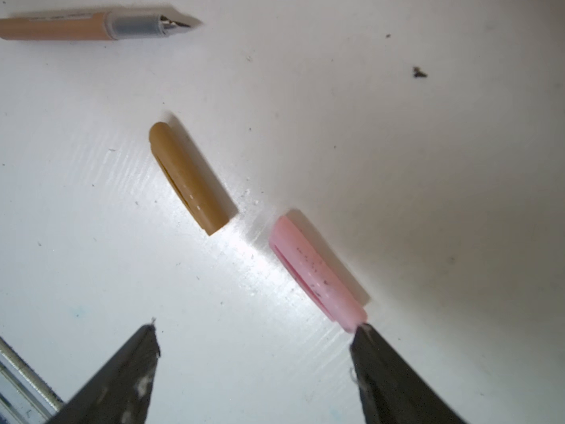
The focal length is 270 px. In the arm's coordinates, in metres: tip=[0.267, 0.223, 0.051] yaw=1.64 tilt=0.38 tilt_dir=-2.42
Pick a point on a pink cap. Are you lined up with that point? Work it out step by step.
Pink cap: pixel (291, 247)
Spot straight below the gripper: (273, 278)
Offset right in the picture ≈ 0.009 m
Offset up in the picture ≈ 0.018 m
Picture right, in the arm's axes = (cos(yaw), sin(yaw)) = (cos(1.64), sin(1.64)) = (-0.069, 0.998)
Picture up, in the arm's axes = (-sin(yaw), cos(yaw)) = (-0.998, -0.069)
Move = offset right · picture right + offset up · picture up = 0.009 · (-0.069, 0.998) + 0.018 · (-0.998, -0.069) = (-0.019, 0.008) m
New position = tip + move = (0.267, 0.223) + (-0.019, 0.008) = (0.248, 0.231) m
Distance to move = √((-0.019)² + 0.008²) = 0.021 m
Lined up (within 0.02 m)? 0.021 ≥ 0.02, so no
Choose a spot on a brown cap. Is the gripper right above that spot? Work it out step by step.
Brown cap: pixel (182, 174)
Spot straight below the gripper: (273, 278)
Offset right in the picture ≈ -0.045 m
Offset up in the picture ≈ 0.051 m
Picture right, in the arm's axes = (cos(yaw), sin(yaw)) = (cos(1.64), sin(1.64)) = (-0.069, 0.998)
Picture up, in the arm's axes = (-sin(yaw), cos(yaw)) = (-0.998, -0.069)
Move = offset right · picture right + offset up · picture up = -0.045 · (-0.069, 0.998) + 0.051 · (-0.998, -0.069) = (-0.048, -0.048) m
New position = tip + move = (0.267, 0.223) + (-0.048, -0.048) = (0.219, 0.175) m
Distance to move = √((-0.048)² + (-0.048)²) = 0.068 m
Lined up (within 0.02 m)? 0.068 ≥ 0.02, so no
